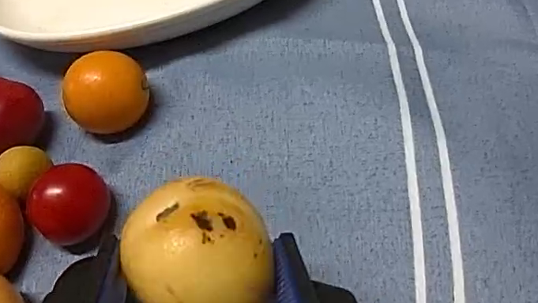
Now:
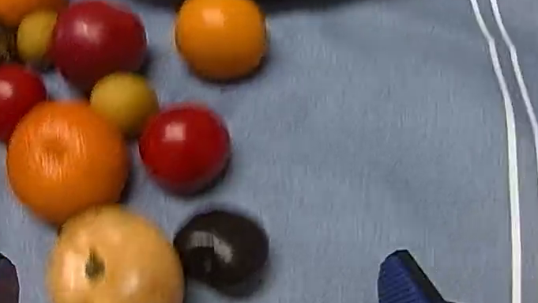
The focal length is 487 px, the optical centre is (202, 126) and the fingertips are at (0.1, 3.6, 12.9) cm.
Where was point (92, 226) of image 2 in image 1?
out of view
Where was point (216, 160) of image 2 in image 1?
[98, 211]
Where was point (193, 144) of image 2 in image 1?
[71, 199]
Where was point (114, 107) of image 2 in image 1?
[8, 175]
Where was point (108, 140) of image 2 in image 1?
[3, 205]
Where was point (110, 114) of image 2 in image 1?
[6, 182]
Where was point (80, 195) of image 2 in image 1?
out of view
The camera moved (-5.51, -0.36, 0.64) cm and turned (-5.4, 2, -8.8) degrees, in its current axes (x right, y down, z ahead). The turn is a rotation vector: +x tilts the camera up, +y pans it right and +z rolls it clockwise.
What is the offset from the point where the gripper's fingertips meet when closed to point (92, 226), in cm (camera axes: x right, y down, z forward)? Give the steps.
In image 1: out of view, so can't triangulate
Estimated depth ≈ 14.3 cm
Right of the camera = (x - centre x) * depth / focal length = (92 - 202) * 14.3 / 487 = -3.2 cm
Down from the camera = (y - centre y) * depth / focal length = (226 - 126) * 14.3 / 487 = 2.9 cm
From the fingertips = (right, down, depth) - fingertips = (-3.2, 2.9, 14.3) - (0.1, 3.6, 12.9) = (-3.3, -0.7, 1.4) cm
Between the fingers? maybe
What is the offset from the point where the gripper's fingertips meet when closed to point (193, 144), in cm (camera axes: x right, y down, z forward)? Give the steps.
In image 1: (71, 199)
Lens distortion: small
With the camera's turn undone = (71, 199) rotated by (5.4, -2, 8.8) degrees = (48, 131)
Shift in x = 48 - 193 = -145 px
Pixels from centre = 48 - 202 = -154 px
Depth = (focal length * move right - pixels from centre * move ahead) / shift = (487 * (-5.51) - (-154) * 0.64) / (-145) = (-2683.37 - (-98.56)) / (-145) = -2584.81 / (-145) = 17.8 cm
Right of the camera = (x - centre x) * depth / focal length = (193 - 202) * 17.8 / 487 = -0.3 cm
Down from the camera = (y - centre y) * depth / focal length = (144 - 126) * 17.8 / 487 = 0.7 cm
From the fingertips = (right, down, depth) - fingertips = (-0.3, 0.7, 17.8) - (0.1, 3.6, 12.9) = (-0.4, -2.9, 4.9) cm
Between the fingers? no
